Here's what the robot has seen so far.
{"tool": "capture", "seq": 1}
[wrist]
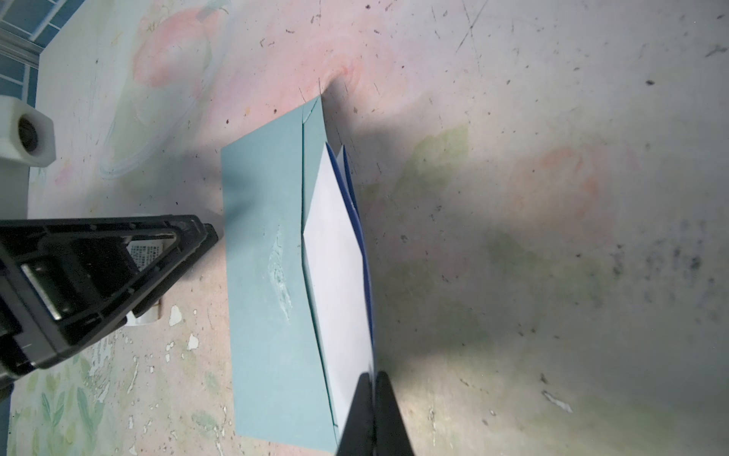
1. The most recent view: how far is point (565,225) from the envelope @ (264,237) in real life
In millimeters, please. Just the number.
189
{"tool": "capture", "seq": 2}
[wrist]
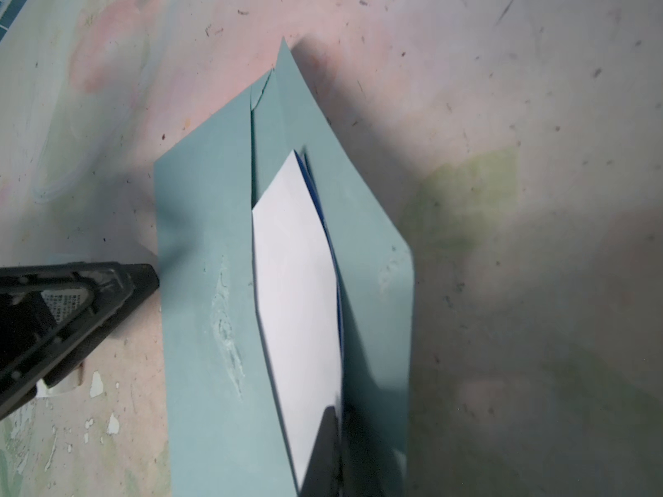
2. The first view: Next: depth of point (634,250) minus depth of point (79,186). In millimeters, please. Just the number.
-259
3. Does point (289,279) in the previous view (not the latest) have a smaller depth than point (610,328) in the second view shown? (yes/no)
No
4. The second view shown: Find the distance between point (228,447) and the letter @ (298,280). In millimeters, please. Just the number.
86
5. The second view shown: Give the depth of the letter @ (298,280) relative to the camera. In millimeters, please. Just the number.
116
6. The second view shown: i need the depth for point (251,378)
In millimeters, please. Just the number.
128
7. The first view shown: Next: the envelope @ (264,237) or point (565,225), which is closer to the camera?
point (565,225)
